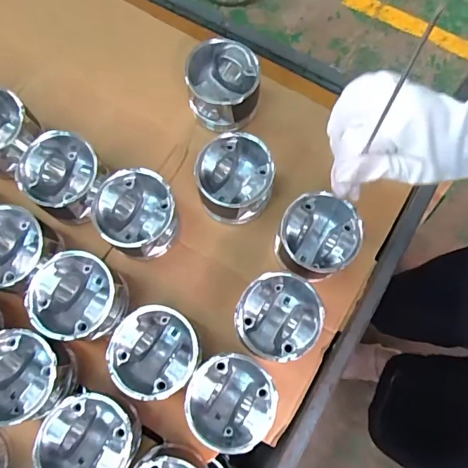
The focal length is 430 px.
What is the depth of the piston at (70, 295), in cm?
50.1
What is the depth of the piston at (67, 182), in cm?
54.0
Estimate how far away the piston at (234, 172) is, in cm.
54.4
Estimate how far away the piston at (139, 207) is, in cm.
53.0
